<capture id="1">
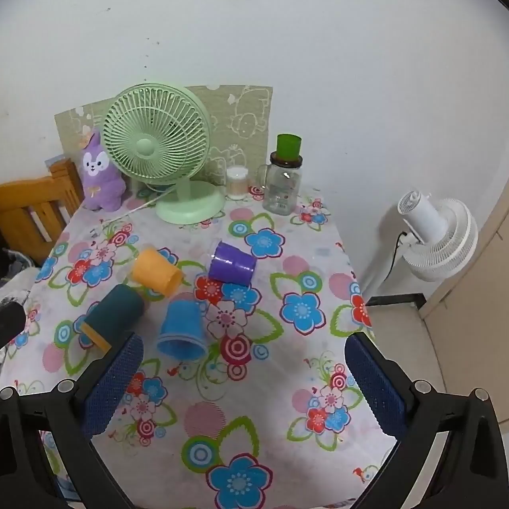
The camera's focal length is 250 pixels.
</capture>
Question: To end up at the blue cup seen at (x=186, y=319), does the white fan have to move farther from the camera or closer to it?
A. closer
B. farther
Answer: A

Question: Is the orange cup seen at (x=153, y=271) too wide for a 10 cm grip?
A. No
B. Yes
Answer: A

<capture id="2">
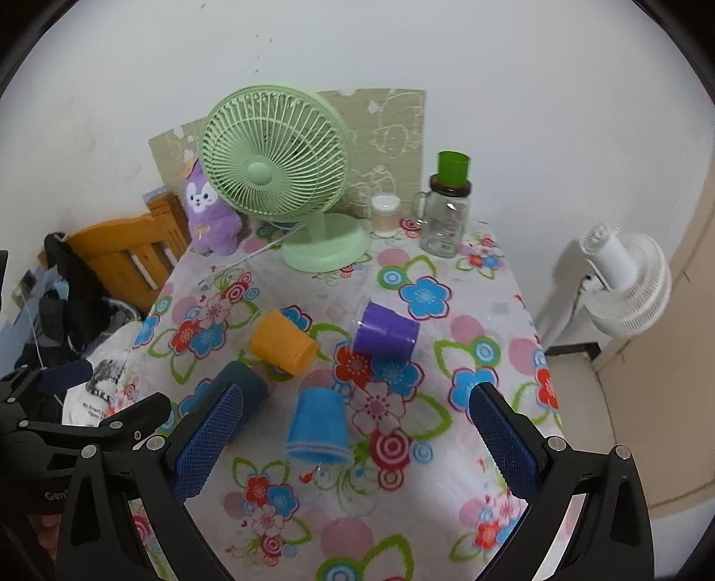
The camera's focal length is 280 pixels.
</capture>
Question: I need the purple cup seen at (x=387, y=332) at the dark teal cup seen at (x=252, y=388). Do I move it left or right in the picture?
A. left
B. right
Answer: A

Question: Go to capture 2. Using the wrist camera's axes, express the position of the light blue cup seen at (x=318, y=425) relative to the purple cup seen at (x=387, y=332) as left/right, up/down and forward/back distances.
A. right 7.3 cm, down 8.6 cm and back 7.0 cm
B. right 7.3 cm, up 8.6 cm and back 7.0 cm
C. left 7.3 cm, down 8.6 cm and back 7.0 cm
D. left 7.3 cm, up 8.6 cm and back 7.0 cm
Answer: C

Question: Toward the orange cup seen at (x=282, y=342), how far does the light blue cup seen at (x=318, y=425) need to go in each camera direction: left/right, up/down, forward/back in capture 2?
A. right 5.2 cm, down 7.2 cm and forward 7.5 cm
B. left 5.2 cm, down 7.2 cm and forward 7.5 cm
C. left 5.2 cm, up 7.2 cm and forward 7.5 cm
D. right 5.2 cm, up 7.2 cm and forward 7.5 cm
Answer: C

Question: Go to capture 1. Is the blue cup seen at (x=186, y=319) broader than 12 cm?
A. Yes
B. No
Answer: B

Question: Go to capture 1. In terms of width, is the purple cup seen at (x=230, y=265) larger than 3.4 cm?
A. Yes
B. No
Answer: A

